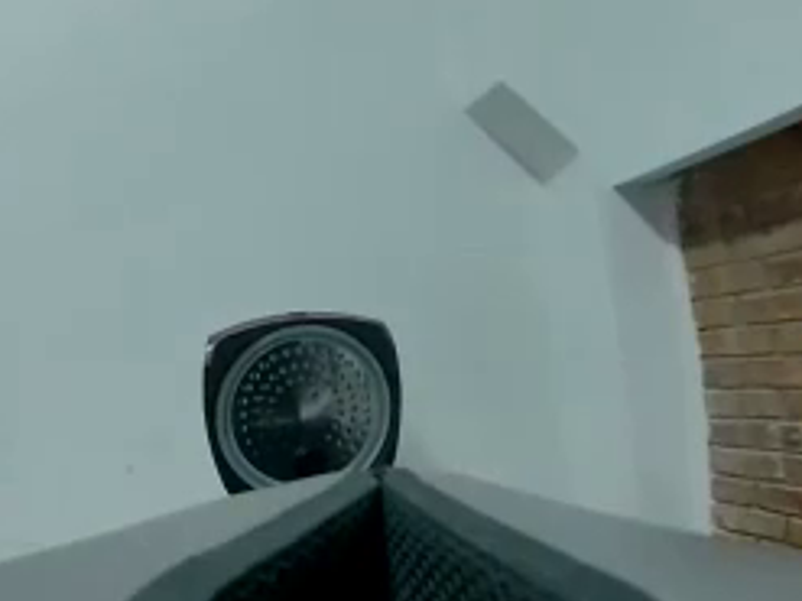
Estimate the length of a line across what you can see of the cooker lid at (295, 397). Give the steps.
True size ≈ 25.4 cm
Edge pixels: (206, 415), (398, 378)
Apparent size = √((398 − 206)² + (415 − 378)²) = 196 px
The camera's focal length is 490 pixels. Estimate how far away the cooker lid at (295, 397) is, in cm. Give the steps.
Depth = focal length × true size ÷ apparent size = 490 × 25.4 ÷ 196 = 63.5 cm
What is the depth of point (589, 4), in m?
0.899
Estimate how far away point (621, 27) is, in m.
0.831
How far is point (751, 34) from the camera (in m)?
0.597
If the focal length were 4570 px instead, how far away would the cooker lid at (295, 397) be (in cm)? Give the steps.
Depth = focal length × true size ÷ apparent size = 4570 × 25.4 ÷ 196 = 592.2 cm
